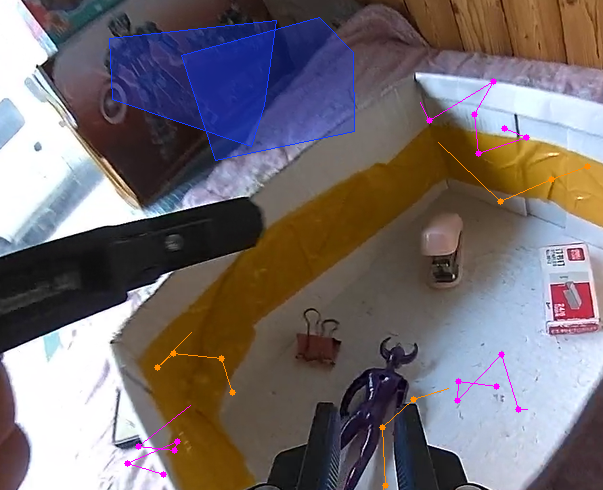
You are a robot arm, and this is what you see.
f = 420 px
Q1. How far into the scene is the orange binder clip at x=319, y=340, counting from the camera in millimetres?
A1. 298mm

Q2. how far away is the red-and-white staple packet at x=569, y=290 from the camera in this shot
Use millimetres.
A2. 229mm

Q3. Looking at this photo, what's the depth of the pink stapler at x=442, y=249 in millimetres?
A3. 280mm

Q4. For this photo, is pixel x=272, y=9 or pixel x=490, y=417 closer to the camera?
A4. Pixel x=490, y=417

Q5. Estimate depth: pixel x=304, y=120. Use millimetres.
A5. 620mm

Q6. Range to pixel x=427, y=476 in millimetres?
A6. 76mm

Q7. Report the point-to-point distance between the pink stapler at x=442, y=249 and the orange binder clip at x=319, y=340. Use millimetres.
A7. 110mm

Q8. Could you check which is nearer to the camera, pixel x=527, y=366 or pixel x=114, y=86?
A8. Pixel x=527, y=366

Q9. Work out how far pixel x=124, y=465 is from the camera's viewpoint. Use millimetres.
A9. 357mm

